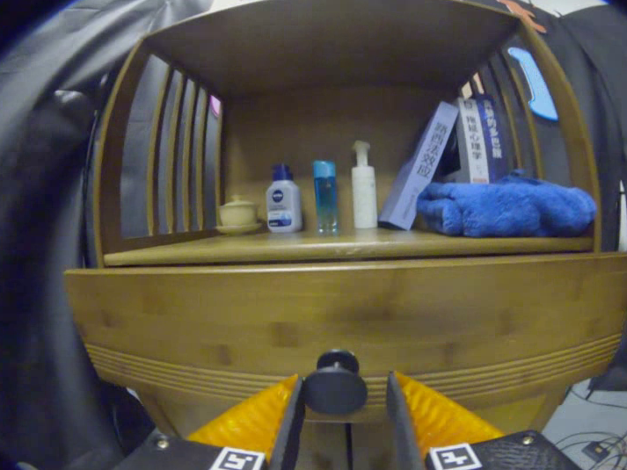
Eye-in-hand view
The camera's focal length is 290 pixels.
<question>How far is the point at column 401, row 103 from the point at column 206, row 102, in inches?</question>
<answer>16.7 inches</answer>
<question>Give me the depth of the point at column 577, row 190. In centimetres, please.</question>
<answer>19.9 centimetres</answer>
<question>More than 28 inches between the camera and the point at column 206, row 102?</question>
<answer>no</answer>
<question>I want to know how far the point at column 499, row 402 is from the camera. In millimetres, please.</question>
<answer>178 millimetres</answer>
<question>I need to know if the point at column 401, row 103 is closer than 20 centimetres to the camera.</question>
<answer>no</answer>
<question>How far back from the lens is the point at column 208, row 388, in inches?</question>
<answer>8.6 inches</answer>
